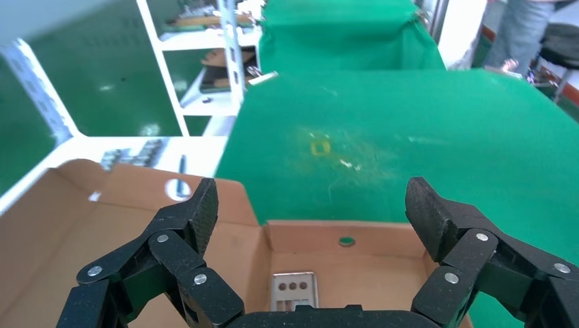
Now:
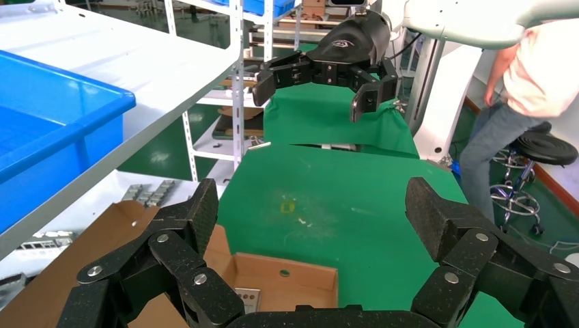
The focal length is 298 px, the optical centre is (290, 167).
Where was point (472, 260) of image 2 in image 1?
on the gripper
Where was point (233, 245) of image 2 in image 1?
[260, 210]
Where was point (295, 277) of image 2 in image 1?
[362, 245]
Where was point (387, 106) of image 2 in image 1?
[408, 19]
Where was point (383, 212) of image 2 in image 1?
[453, 137]
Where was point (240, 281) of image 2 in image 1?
[278, 261]
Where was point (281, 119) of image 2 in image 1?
[281, 52]
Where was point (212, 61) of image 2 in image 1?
out of view
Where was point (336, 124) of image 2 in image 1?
[347, 51]
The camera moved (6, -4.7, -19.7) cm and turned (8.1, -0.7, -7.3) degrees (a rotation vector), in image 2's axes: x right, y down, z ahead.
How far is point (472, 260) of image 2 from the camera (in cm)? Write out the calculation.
Match in image 1: it moves with the camera, so can't triangulate
Estimated depth ≈ 9.1 cm
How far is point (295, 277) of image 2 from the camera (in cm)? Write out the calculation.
Match in image 1: (362, 245)
Lens distortion: small
Without the rotation = (362, 245) rotated by (-8.1, 0.7, 7.3) degrees = (356, 302)
Shift in x = 356 - 295 = 61 px
Pixels from centre = 356 - 290 = 66 px
Depth = (focal length × move right - pixels from centre × move ahead) / shift = (298 × 6 - 66 × (-19.7)) / 61 = (1788 - (-1300.2)) / 61 = 3088.2 / 61 = 50.6 cm
